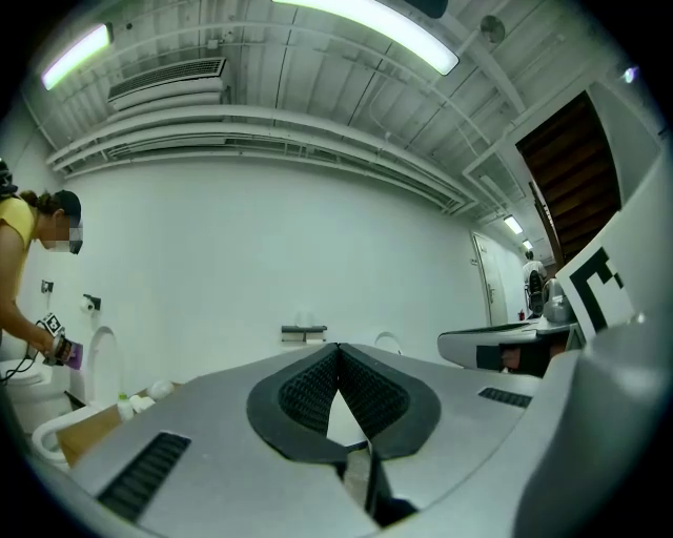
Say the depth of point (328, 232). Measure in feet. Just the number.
4.5
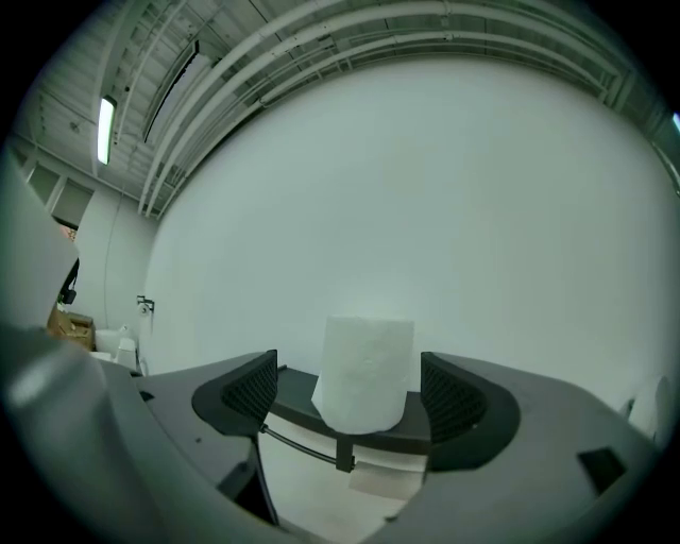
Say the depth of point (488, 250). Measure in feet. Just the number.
0.6
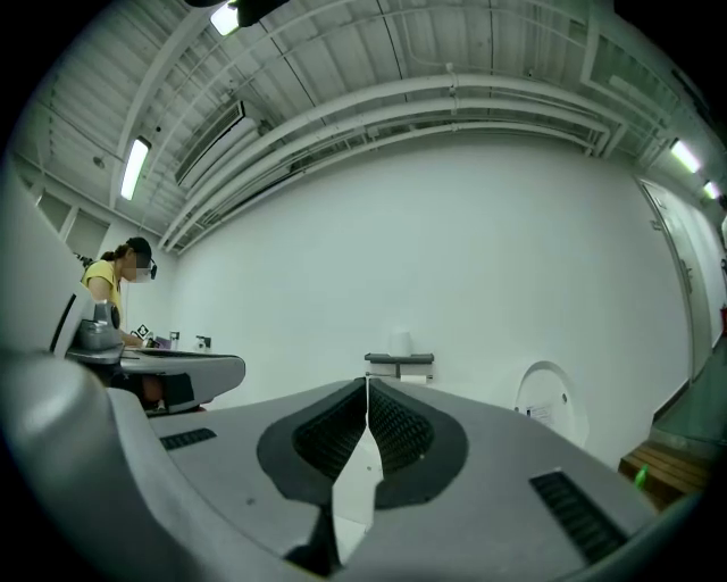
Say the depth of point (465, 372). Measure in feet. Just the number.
2.2
